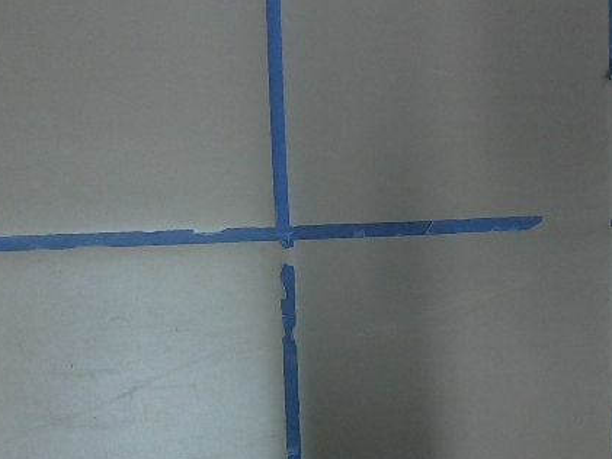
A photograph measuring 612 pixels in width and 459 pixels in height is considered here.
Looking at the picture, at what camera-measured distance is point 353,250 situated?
18.86 inches

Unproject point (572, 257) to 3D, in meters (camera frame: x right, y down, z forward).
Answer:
(0.194, 0.021, 0.484)

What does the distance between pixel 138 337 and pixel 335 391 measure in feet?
0.471

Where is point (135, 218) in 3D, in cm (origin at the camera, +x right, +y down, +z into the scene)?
(-11.8, -0.7, 47.5)

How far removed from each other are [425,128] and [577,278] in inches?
6.15

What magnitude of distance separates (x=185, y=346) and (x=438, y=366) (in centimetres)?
18.1

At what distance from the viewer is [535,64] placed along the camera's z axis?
485 mm

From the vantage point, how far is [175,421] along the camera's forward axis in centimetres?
47.4

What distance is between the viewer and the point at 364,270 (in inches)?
18.86

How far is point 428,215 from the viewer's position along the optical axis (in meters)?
0.481

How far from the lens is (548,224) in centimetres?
48.4

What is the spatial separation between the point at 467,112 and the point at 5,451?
1.322 feet

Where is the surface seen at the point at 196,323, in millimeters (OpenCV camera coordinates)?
(-77, 66, 475)

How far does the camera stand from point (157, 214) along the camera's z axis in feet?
1.559

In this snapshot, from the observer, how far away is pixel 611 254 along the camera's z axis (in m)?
0.485

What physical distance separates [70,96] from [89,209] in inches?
3.08

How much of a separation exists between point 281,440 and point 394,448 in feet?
0.270

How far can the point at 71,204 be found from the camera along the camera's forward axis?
0.474 metres
